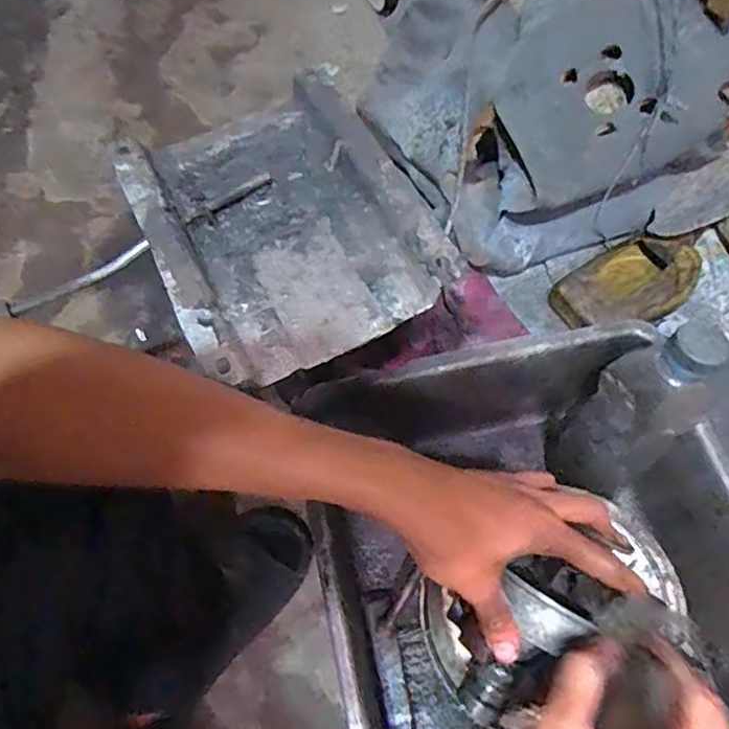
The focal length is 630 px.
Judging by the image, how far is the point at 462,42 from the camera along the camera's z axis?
2.747 feet

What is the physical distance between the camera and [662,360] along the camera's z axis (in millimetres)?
408

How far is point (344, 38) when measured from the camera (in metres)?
1.232

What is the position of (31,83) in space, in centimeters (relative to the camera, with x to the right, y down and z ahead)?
(-61.6, -52.1, 114.6)

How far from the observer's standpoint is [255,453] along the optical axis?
291mm

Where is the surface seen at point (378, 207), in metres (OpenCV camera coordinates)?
(0.009, -0.111, 0.444)

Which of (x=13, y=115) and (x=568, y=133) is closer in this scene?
(x=568, y=133)

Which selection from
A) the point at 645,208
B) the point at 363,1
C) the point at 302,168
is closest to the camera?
the point at 302,168

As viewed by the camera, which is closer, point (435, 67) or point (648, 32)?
point (648, 32)

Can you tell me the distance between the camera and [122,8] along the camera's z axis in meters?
1.256

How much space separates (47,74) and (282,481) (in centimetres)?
116.1

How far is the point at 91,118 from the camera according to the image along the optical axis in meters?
1.036

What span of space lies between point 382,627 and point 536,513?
208 mm

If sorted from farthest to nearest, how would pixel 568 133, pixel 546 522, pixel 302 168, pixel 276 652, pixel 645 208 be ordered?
1. pixel 645 208
2. pixel 568 133
3. pixel 276 652
4. pixel 302 168
5. pixel 546 522

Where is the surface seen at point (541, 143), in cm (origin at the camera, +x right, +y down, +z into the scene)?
(21.6, -27.0, 76.9)

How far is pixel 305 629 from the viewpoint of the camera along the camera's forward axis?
2.290 ft

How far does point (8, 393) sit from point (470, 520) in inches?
8.67

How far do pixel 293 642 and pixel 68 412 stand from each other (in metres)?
0.516

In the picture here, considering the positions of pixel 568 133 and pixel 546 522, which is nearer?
pixel 546 522

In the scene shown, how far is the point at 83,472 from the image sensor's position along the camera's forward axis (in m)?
0.282

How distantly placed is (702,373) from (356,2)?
113.2cm

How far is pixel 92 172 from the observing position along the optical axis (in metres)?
1.007

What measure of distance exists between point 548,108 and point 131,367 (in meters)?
0.674
